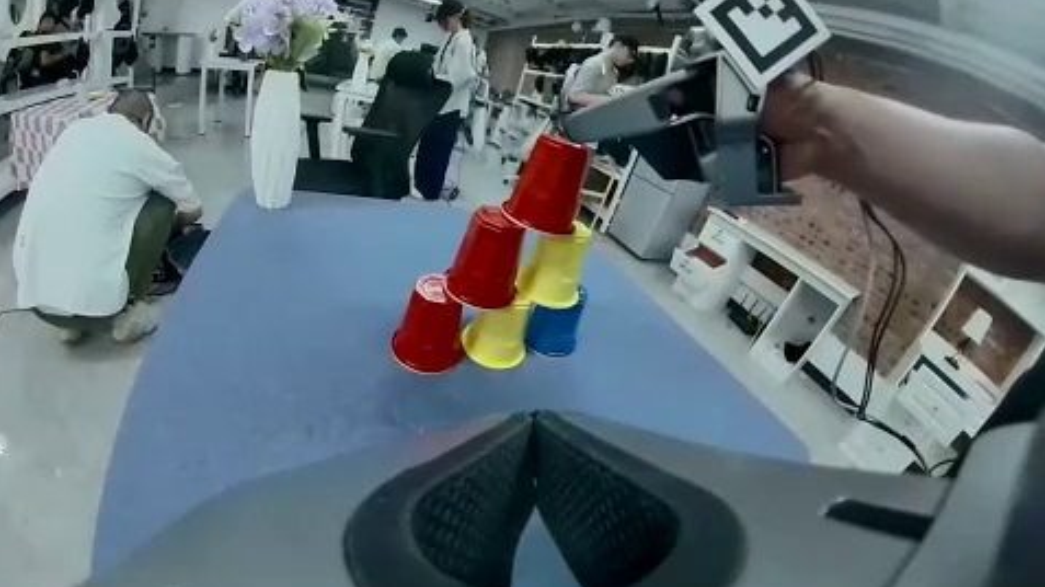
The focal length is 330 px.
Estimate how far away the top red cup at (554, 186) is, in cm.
28.7
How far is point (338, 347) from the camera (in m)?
0.290
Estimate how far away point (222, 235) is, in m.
0.351
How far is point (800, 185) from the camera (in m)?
2.202
